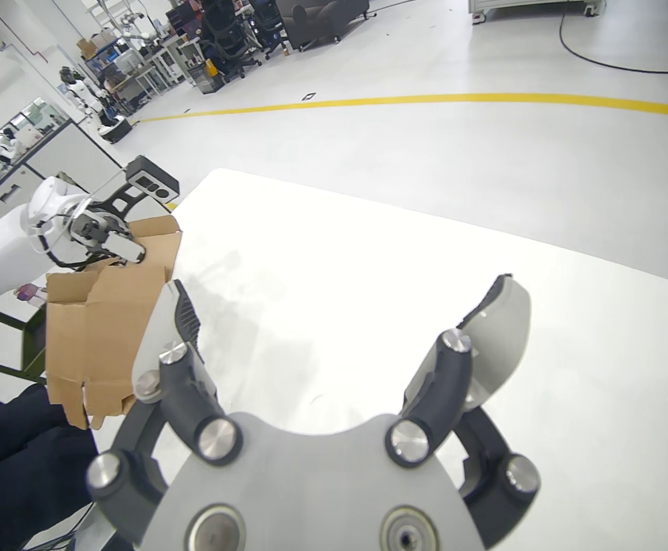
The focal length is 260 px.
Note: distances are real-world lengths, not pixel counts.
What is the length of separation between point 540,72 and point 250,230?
2079 millimetres

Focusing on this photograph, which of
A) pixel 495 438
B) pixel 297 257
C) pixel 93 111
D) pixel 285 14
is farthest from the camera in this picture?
pixel 93 111

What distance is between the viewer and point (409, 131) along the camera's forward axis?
1.516 m

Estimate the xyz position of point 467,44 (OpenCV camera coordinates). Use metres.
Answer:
(1.110, -1.903, 1.898)

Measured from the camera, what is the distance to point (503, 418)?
23.9 cm

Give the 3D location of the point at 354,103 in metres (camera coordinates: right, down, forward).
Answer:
(0.155, -1.368, 1.924)

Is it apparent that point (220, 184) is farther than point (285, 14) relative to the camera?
No

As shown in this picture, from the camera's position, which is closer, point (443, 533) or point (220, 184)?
point (443, 533)

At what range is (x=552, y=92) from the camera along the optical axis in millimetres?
1293

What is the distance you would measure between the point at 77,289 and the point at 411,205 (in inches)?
47.40

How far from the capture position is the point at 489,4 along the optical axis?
1.878 meters

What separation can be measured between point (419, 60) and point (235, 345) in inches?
104.51

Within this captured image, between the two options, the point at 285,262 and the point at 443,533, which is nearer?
the point at 443,533

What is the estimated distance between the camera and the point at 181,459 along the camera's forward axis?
1.081 feet

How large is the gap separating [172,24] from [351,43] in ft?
7.096

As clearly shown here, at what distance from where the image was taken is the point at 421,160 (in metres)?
1.350

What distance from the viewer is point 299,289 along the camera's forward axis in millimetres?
401

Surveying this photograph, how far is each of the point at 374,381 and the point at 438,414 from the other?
0.824ft

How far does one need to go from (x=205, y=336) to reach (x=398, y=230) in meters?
0.360

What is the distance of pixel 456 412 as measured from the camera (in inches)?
2.55

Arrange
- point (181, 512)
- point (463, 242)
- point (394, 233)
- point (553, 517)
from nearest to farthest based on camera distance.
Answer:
point (181, 512), point (553, 517), point (463, 242), point (394, 233)

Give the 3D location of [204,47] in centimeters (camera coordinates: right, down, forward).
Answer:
(-158.9, -278.9, 276.0)

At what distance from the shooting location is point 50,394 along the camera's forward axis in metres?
0.247
